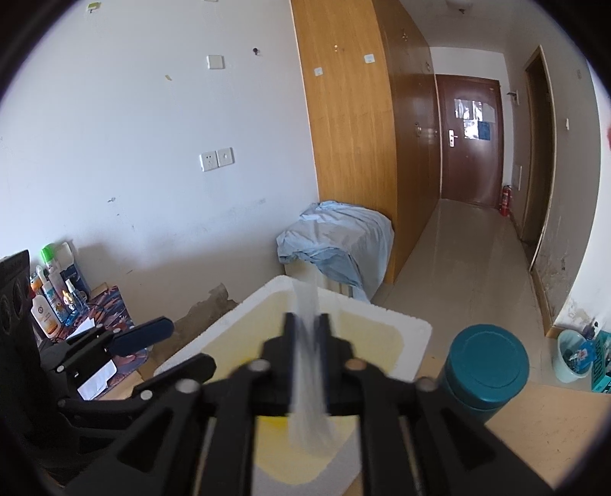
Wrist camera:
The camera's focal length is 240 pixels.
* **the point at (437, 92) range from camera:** 2.399 m
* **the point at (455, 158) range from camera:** 2.779 m
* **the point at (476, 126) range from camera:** 2.306 m
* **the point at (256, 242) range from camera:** 1.302 m
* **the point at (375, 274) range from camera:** 1.376 m
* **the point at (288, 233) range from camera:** 1.385 m
